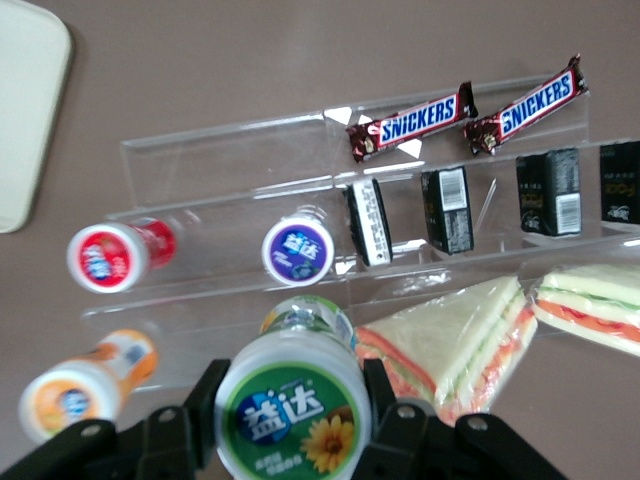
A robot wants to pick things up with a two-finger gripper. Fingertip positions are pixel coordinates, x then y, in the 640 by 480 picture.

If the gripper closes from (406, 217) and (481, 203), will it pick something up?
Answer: Yes

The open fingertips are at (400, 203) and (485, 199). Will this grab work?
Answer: Yes

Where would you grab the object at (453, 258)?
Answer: [[412, 216], [474, 205]]

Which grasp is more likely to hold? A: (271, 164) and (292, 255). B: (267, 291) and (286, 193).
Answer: B

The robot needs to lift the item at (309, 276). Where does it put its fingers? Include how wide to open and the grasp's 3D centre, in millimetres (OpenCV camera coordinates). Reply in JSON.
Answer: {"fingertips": [[261, 225], [341, 268]], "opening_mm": 77, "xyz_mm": [-19, 5, 330]}

